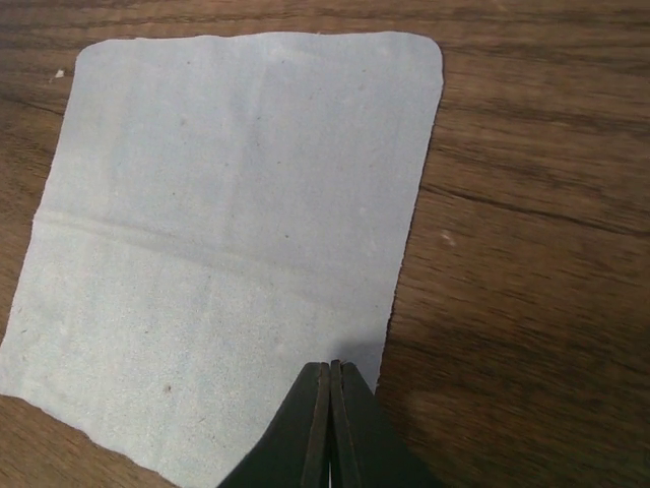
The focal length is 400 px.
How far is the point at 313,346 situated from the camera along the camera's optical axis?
0.10 m

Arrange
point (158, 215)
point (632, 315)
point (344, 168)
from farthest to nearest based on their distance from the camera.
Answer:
1. point (158, 215)
2. point (344, 168)
3. point (632, 315)

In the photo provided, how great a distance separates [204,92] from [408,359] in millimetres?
104

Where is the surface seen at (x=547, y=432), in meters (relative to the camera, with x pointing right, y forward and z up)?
(0.047, 0.082, -0.039)

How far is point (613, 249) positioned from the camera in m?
0.08

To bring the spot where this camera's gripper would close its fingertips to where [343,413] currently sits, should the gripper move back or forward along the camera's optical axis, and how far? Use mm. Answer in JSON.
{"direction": "back", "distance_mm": 23}

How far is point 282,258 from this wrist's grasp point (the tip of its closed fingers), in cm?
3.6

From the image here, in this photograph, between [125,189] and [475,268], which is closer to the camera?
[475,268]

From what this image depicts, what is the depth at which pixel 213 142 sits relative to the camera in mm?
125

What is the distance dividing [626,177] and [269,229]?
0.09 m

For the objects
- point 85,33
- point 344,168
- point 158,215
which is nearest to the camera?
point 344,168

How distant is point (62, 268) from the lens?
0.14 meters

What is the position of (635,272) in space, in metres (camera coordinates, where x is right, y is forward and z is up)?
(0.064, 0.081, -0.006)

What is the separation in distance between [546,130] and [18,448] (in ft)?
0.62

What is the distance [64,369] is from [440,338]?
0.12m

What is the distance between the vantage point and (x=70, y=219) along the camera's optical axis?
144mm

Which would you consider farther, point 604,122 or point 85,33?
point 85,33

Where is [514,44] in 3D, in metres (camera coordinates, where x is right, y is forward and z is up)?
(0.047, 0.096, 0.049)

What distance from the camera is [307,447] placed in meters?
0.06

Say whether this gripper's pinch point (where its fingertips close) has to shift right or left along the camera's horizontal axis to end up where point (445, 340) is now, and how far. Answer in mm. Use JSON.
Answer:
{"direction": "right", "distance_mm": 27}

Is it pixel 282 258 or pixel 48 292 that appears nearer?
pixel 282 258

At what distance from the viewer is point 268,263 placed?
0.11m

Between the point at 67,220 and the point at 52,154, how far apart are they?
0.03 meters

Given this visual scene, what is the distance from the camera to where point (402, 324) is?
0.10m

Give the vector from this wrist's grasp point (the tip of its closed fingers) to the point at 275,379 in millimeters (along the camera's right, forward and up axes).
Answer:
(-14, 11, -2)

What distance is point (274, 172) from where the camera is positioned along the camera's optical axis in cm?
11.5

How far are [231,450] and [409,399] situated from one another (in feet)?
0.17
